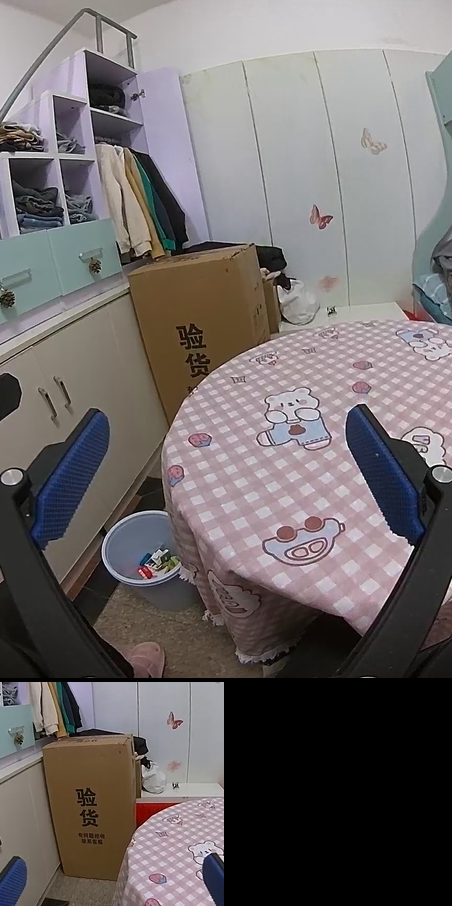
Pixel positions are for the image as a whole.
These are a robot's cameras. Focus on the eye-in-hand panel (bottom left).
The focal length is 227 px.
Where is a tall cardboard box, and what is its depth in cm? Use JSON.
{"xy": [91, 806], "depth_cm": 117.0}
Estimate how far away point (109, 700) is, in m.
1.624
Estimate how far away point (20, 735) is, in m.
1.042
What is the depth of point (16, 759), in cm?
108.1
